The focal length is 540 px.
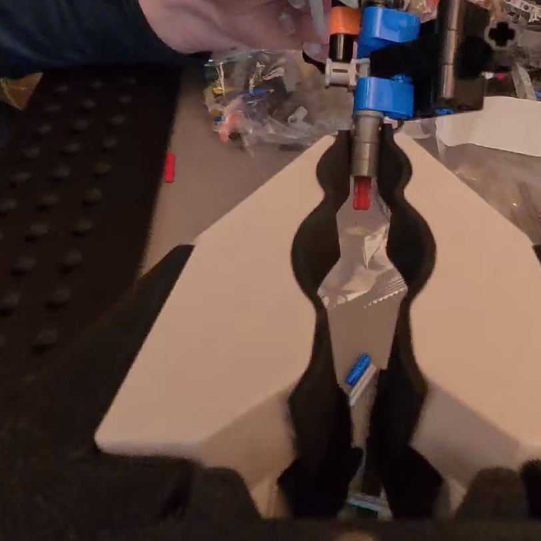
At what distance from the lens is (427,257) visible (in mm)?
90

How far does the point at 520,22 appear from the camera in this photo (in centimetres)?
36.8

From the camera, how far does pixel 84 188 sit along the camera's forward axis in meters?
0.322

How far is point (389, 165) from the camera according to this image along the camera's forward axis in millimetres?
118

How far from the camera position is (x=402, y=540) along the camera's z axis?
0.054 meters

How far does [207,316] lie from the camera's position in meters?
0.085

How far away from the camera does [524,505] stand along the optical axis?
0.190ft

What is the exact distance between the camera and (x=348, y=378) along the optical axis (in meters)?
0.253

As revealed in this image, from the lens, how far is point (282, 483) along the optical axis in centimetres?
23.1

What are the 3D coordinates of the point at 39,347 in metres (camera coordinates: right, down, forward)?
(-0.097, 0.030, 0.265)
